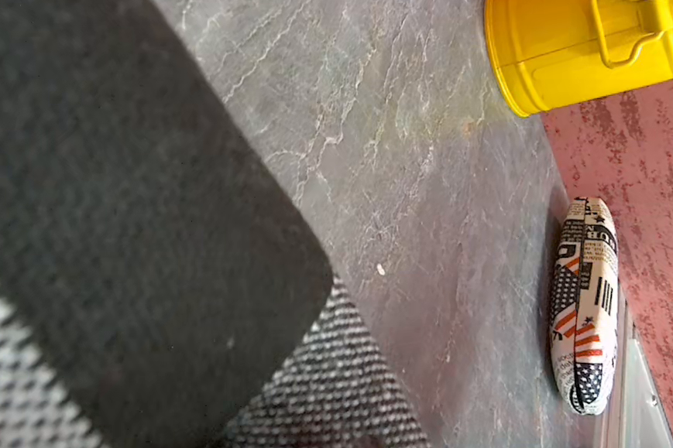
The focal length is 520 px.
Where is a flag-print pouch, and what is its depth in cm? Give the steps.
Position in the image: (585, 306)
Edge pixels: (583, 198), (583, 415)
Apparent size = 415 - 198 = 217 px
Actual size ≈ 14.9 cm
Depth = focal length × actual size / apparent size = 520 × 14.9 / 217 = 35.7 cm
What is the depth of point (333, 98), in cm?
21.0
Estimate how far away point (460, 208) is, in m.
0.283
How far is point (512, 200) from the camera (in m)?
0.347
